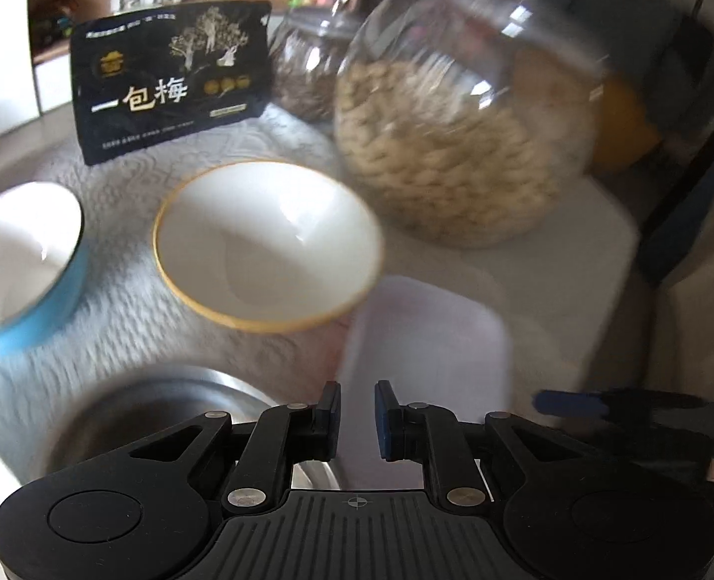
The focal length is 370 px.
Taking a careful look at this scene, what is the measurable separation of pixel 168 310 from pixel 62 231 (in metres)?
0.109

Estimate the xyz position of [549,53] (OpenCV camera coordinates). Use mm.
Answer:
(161, -199, 235)

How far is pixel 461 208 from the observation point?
11.94 inches

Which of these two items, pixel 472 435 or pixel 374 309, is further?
pixel 374 309

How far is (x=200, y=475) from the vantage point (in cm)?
6.7

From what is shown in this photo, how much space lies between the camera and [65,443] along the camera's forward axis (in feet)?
0.443

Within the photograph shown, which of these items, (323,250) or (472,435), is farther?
(323,250)

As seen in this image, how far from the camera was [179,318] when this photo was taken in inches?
9.88

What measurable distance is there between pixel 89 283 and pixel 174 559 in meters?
0.281

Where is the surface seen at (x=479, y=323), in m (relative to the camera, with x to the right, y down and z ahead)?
(0.099, 0.027, 0.288)

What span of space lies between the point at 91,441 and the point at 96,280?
15.0 centimetres

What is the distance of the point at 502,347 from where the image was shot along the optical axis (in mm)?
274

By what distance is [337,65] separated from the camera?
1.287 ft

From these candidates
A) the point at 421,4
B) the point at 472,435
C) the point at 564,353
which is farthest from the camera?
the point at 564,353

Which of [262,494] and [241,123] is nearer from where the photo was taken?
[262,494]

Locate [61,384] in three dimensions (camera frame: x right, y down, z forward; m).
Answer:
(-0.206, 0.064, 0.192)

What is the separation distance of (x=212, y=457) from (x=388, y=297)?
0.810 feet

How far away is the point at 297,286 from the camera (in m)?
0.291

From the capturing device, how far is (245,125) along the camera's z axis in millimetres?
415

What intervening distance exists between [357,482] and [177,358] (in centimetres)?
14.7

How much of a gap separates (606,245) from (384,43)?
475 millimetres

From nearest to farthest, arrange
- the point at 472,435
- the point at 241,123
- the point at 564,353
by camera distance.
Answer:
1. the point at 472,435
2. the point at 564,353
3. the point at 241,123

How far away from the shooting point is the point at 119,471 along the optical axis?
58 mm
